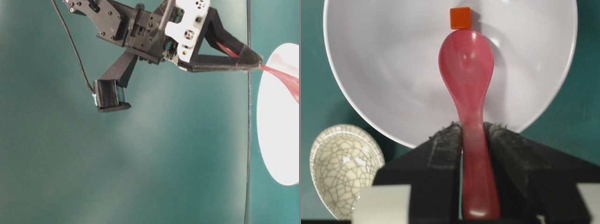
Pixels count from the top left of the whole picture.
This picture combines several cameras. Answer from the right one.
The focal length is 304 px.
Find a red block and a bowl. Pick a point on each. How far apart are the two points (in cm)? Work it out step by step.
Red block: at (460, 17), depth ≈ 21.5 cm
Bowl: at (385, 70), depth ≈ 22.2 cm
Difference in the image plane ≈ 6.5 cm
Depth difference = 22.2 - 21.5 = 0.7 cm
Straight-line distance = √(difference in the image plane² + depth difference²) = √(6.5² + 0.7²) = 6.5 cm
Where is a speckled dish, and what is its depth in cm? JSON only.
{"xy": [341, 163], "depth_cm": 26.5}
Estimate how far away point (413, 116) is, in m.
0.214
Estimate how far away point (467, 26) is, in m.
0.216
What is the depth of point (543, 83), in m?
0.194
